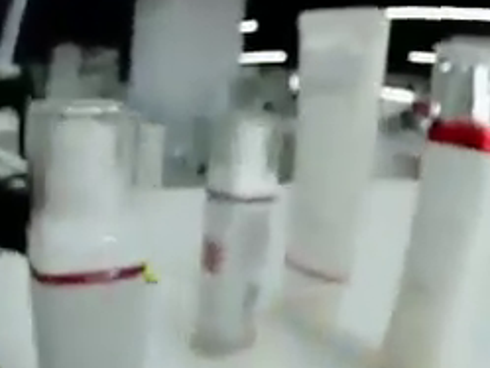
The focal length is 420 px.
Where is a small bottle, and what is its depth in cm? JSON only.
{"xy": [85, 254], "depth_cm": 9.9}
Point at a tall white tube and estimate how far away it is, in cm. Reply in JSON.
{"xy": [461, 162], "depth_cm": 14.9}
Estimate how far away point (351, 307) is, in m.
0.289
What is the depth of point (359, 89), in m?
0.190
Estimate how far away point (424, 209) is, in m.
0.170
